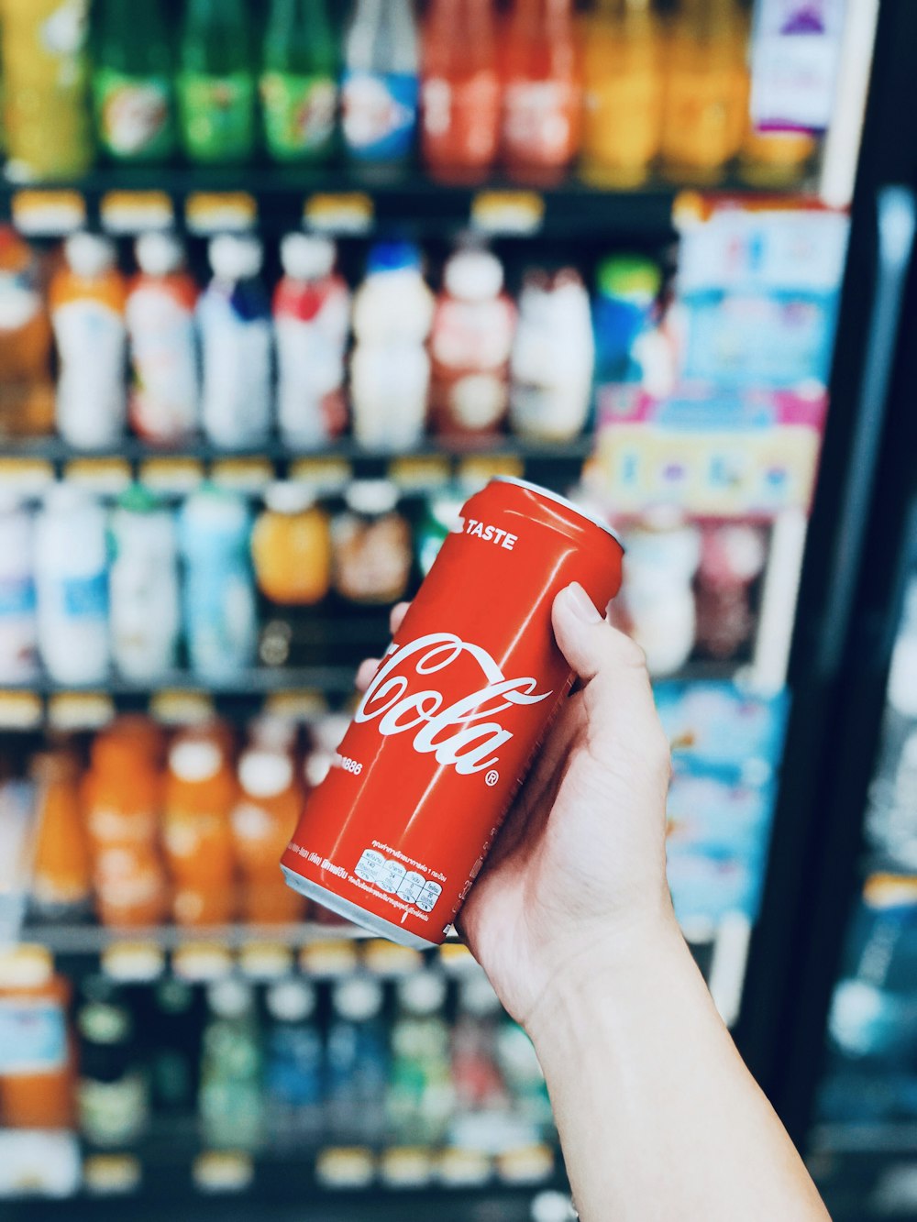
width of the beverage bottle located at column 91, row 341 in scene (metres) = 0.06
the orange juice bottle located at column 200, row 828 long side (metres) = 0.17
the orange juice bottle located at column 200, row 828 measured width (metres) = 0.06
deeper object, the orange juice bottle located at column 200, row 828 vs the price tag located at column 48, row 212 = orange juice bottle
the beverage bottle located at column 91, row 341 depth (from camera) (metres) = 1.32
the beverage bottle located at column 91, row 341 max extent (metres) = 0.17
